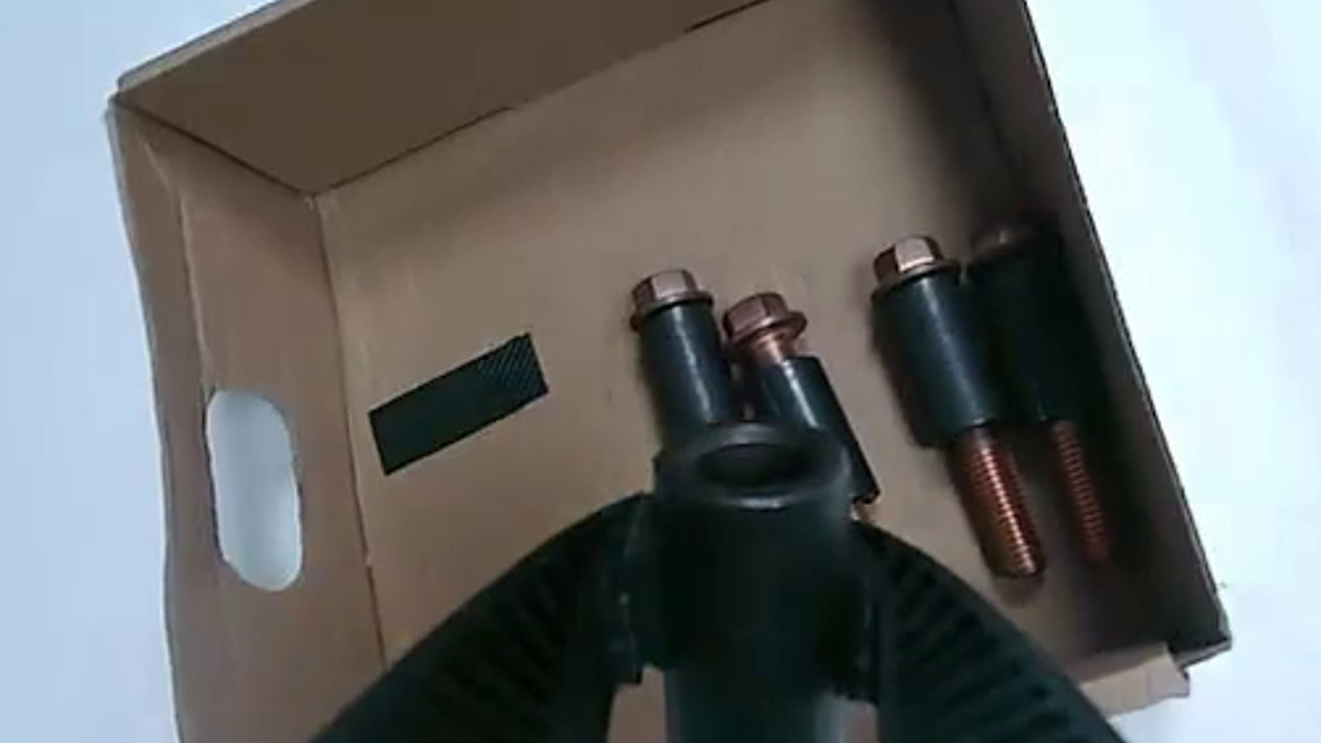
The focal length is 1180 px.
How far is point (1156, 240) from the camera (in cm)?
24.9
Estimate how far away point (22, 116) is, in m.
0.362
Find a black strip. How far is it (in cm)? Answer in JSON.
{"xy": [487, 389], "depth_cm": 28.9}
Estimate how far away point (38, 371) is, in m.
0.341
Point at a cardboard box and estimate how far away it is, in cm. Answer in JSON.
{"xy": [731, 48], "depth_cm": 28.5}
